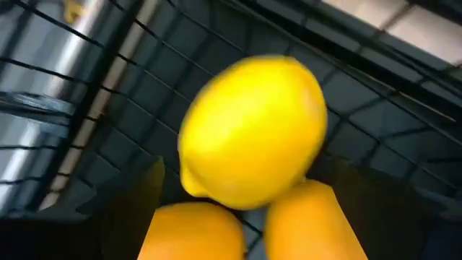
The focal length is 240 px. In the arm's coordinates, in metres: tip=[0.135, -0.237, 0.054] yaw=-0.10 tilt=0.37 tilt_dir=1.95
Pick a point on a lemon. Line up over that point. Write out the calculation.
Lemon: at (253, 132)
Going straight down, the gripper lands at: (254, 168)
Error right in the picture ≈ -0.001 m
Error up in the picture ≈ 0.018 m
Picture right, in the arm's axes = (cos(yaw), sin(yaw)) = (cos(-0.10), sin(-0.10)) = (0.995, -0.100)
Picture up, in the arm's axes = (-sin(yaw), cos(yaw)) = (0.100, 0.995)
Move = error right × picture right + error up × picture up = -0.001 × (0.995, -0.100) + 0.018 × (0.100, 0.995) = (0.001, 0.018) m
Target = tip + move = (0.135, -0.237) + (0.001, 0.018) = (0.136, -0.219) m
Length of the move = √(0.001² + 0.018²) = 0.018 m
Lined up before moving (within 0.02 m)? 0.018 < 0.02, so yes
